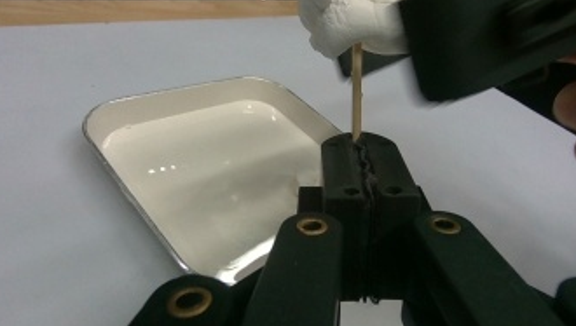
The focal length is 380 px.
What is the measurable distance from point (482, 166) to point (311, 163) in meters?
0.171

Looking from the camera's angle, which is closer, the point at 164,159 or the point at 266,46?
the point at 164,159

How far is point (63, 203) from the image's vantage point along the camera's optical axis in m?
0.201

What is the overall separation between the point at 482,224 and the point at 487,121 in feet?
0.607

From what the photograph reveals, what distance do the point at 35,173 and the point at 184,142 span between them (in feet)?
0.265

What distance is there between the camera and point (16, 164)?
21.2 centimetres

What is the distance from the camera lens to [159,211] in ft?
0.686

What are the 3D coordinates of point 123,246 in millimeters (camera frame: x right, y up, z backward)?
(-79, -40, -191)

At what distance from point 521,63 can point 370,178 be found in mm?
41

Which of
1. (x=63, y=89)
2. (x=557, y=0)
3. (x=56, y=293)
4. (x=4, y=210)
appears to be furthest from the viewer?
(x=63, y=89)

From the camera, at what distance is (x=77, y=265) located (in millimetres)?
178

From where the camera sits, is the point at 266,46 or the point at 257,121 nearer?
the point at 257,121

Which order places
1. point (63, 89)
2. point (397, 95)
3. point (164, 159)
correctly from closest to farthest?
point (164, 159)
point (63, 89)
point (397, 95)

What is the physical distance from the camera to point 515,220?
28.2 centimetres

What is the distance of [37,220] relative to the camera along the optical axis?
19.1cm

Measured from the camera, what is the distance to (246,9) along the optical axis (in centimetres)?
51.9

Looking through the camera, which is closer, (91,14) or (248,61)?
(248,61)

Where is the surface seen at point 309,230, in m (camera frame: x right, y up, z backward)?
(0.004, -0.013, -0.072)

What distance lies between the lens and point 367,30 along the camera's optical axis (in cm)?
11.9

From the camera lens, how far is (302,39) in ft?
1.452

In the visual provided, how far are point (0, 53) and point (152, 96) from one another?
12.1cm

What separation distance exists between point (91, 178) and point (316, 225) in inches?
7.19

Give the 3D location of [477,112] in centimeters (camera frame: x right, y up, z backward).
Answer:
(21.9, 5.8, -41.8)
